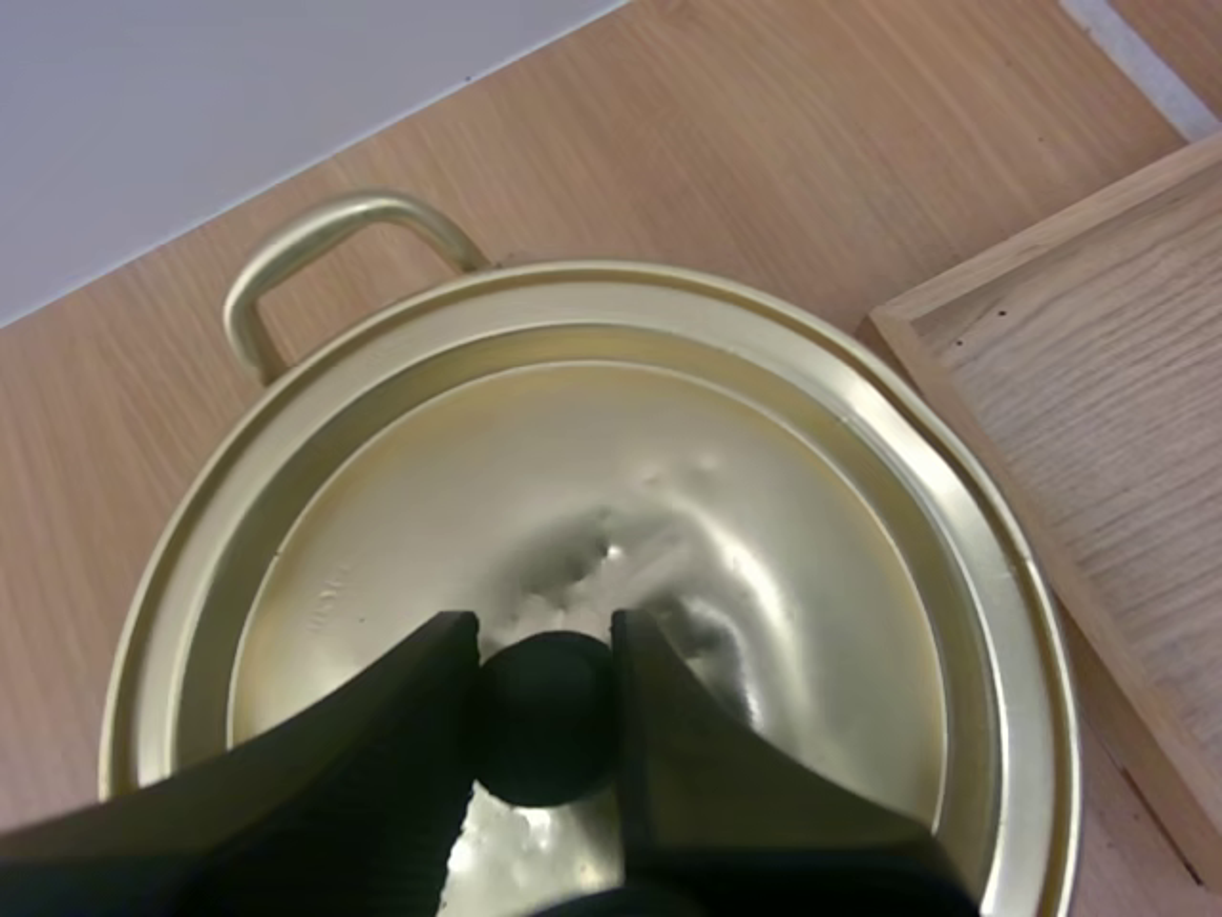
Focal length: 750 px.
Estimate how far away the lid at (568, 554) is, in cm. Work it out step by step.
Real span: about 15.8 cm
Endpoints: (183, 503), (1052, 620)
Span in the image = sqrt((1052 - 183)^2 + (620 - 503)^2) = 877 px
Distance = focal length * real span / span in the image = 750 * 15.8 / 877 = 13.5 cm
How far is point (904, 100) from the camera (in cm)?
24.0
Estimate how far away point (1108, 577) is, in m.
0.190
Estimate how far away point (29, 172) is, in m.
0.248
